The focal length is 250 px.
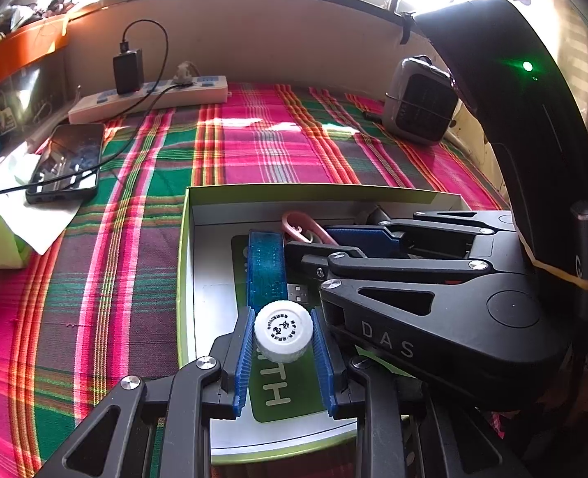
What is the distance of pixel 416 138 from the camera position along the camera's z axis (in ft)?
1.153

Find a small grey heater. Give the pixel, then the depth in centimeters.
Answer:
(421,101), 30.5 centimeters

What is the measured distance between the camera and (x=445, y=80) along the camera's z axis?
276 millimetres

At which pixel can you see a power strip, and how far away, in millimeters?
(150, 99), 275 millimeters

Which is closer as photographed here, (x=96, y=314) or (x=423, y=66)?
(x=96, y=314)

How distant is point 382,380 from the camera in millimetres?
67

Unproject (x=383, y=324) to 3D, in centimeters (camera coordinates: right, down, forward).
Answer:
(2.6, 2.4, 6.6)

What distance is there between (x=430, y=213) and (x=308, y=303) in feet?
0.316

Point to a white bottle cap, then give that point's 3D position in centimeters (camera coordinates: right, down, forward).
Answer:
(283, 331), at (-0.4, 4.3, 11.1)

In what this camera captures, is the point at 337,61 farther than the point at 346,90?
No

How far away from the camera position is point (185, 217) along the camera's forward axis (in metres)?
0.132

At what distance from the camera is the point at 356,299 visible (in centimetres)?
7.5

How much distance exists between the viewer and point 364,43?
0.391m

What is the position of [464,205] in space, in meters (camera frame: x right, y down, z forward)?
(0.165, -0.034, 0.204)

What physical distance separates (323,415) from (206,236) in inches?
5.19

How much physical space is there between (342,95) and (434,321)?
0.506 meters

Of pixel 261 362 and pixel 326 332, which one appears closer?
pixel 326 332

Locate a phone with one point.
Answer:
(65,163)

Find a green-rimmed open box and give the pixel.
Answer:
(187,257)

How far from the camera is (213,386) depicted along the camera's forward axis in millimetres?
68

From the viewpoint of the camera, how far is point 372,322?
70 millimetres

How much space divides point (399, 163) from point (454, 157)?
191 millimetres
